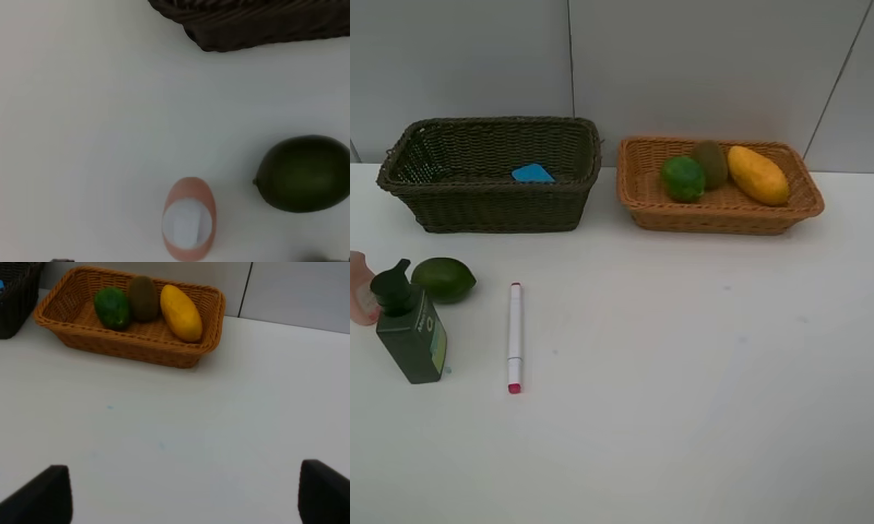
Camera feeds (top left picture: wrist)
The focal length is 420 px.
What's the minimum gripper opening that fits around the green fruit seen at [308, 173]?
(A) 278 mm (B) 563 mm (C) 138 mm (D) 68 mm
(D) 68 mm
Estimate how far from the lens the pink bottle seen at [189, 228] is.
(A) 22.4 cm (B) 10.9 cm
(A) 22.4 cm
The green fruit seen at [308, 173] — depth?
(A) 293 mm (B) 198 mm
(A) 293 mm
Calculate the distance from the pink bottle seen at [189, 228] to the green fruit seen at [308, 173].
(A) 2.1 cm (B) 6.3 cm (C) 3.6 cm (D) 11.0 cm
(D) 11.0 cm
